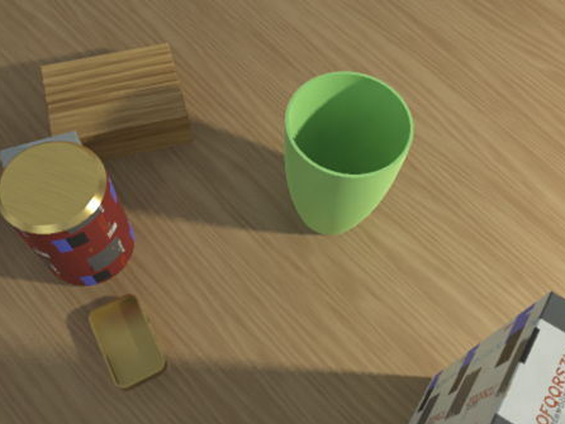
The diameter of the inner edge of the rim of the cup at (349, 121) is 0.09m.
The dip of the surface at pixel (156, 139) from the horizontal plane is 90 degrees.
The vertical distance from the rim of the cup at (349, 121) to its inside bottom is 0.13m.
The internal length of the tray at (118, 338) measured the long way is 0.07m.
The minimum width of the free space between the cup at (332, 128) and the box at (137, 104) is 0.10m.
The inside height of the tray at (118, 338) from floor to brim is 0.01m.
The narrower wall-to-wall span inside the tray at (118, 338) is 0.04m.
